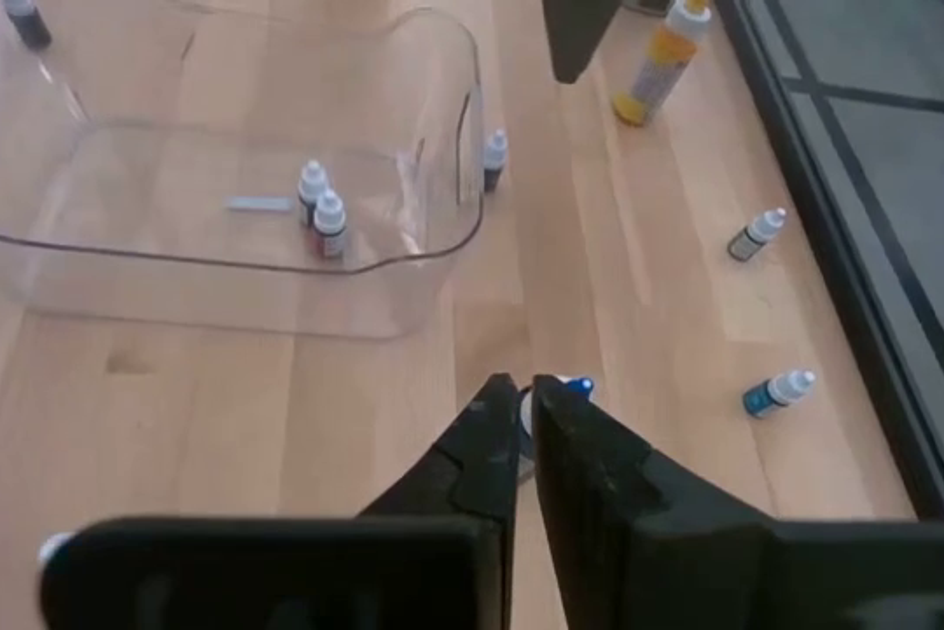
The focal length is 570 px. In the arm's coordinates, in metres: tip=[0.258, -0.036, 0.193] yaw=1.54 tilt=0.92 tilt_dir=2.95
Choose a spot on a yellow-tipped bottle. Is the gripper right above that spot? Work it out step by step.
Yellow-tipped bottle: at (672, 49)
Spot straight below the gripper: (397, 559)
Offset right in the picture ≈ 0.169 m
Offset up in the picture ≈ 0.332 m
Picture right, in the arm's axes = (cos(yaw), sin(yaw)) = (cos(1.54), sin(1.54)) = (0.031, 1.000)
Picture up, in the arm's axes = (-sin(yaw), cos(yaw)) = (-1.000, 0.031)
Move = offset right × picture right + offset up × picture up = 0.169 × (0.031, 1.000) + 0.332 × (-1.000, 0.031) = (-0.327, 0.179) m
Target = tip + move = (0.258, -0.036) + (-0.327, 0.179) = (-0.069, 0.143) m
Distance to move = √((-0.327)² + 0.179²) = 0.373 m
Lined up (within 0.02 m)? 0.373 ≥ 0.02, so no
